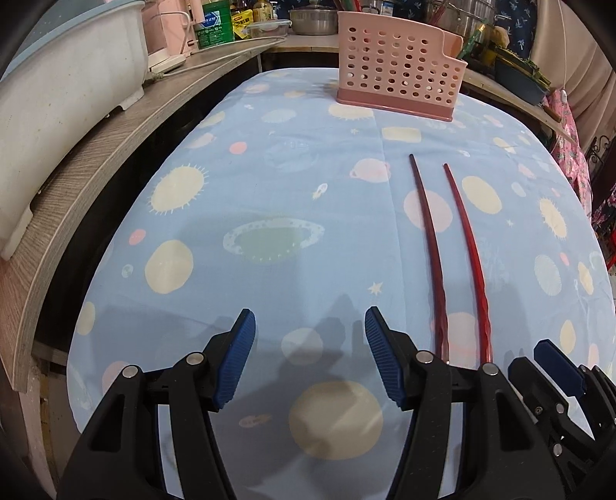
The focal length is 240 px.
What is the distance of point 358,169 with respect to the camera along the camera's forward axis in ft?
0.70

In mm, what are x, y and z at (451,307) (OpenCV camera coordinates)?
(100, 41, 142)

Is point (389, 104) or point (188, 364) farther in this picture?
point (389, 104)

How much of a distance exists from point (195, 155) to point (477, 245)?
308mm

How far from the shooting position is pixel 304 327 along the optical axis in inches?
5.58

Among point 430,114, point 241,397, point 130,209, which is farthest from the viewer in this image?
point 430,114

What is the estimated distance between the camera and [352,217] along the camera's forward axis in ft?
0.60

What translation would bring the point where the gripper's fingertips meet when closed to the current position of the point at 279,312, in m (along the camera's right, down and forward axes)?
(-0.019, 0.005, 0.017)

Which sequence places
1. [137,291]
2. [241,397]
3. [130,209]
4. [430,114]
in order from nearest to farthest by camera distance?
[241,397]
[137,291]
[130,209]
[430,114]

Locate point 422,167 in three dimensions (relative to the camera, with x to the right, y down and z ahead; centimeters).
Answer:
(11.8, -8.5, 21.6)

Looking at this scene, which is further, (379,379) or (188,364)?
(379,379)

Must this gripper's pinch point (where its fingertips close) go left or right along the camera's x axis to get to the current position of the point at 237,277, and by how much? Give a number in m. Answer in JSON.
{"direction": "left", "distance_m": 0.050}

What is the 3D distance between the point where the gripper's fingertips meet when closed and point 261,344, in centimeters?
3.8

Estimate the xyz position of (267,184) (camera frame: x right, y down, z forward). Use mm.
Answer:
(-38, -58, 206)

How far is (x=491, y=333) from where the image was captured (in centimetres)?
12.8

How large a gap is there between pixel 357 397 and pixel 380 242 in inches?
4.33

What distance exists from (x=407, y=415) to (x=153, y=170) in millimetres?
658

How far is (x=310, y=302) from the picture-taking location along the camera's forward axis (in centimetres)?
15.0

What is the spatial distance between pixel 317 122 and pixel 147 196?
219 mm

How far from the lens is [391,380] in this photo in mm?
76

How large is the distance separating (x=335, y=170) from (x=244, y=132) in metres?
0.13

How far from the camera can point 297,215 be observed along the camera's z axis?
18.7cm

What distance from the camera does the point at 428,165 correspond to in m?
0.22

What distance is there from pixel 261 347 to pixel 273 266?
0.06m

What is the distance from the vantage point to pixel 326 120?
0.877ft

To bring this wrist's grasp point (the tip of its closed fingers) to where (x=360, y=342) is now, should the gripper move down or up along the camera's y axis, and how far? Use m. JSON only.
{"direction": "down", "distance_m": 0.023}
